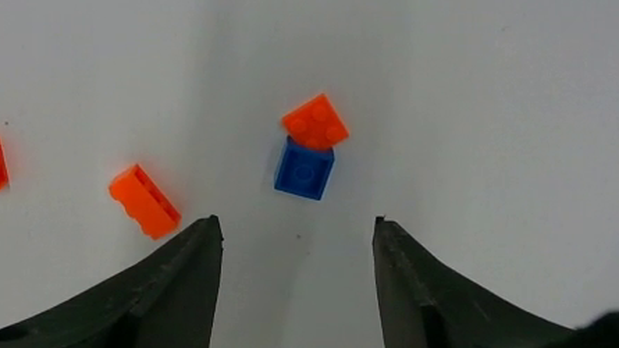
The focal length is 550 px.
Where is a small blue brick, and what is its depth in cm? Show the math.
Pixel: (305, 167)
Edges: (281, 163), (327, 176)
Size in pixels = √((327 − 281)² + (176 − 163)²) = 48 px
Physical size ≈ 1.5 cm
Depth = focal length × physical size / size in pixels = 550 × 1.5 / 48 = 17.2 cm
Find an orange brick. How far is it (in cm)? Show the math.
Pixel: (313, 124)
Edges: (294, 140), (337, 113)
Size in pixels = √((337 − 294)² + (140 − 113)²) = 51 px
Physical size ≈ 1.6 cm
Depth = focal length × physical size / size in pixels = 550 × 1.6 / 51 = 17.3 cm
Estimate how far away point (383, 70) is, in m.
0.168
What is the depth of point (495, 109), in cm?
17.5
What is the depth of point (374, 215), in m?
0.189
